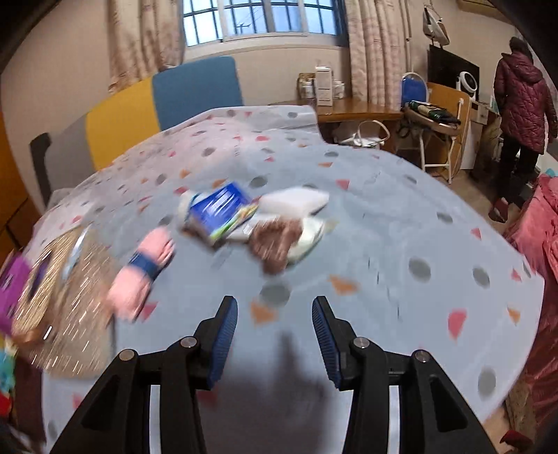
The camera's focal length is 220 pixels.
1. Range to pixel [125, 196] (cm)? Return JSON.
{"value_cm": 46.1}
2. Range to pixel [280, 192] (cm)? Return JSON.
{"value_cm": 27.7}
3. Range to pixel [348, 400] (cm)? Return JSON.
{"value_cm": 12.7}
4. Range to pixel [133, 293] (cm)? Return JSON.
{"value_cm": 20.0}
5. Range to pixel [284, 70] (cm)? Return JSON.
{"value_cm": 94.2}
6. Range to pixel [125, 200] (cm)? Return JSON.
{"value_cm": 44.0}
